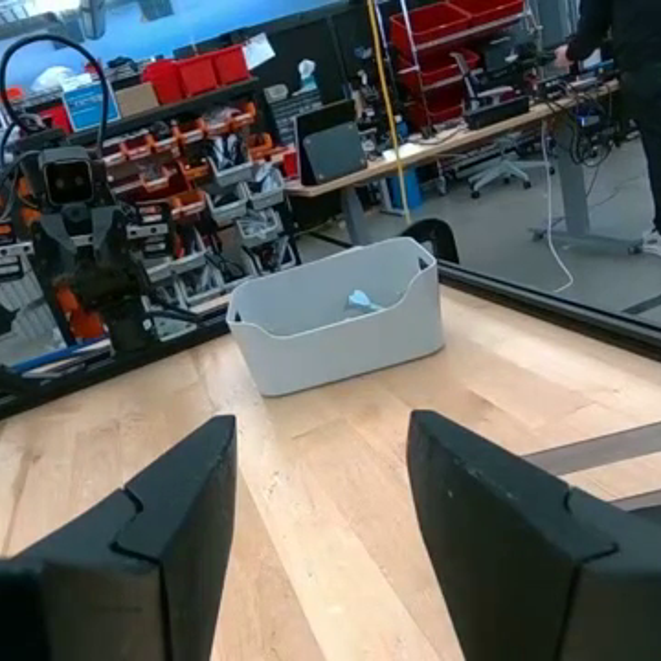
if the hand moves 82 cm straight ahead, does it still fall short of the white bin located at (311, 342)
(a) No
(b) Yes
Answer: a
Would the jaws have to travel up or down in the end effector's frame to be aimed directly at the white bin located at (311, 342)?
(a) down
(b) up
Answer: a
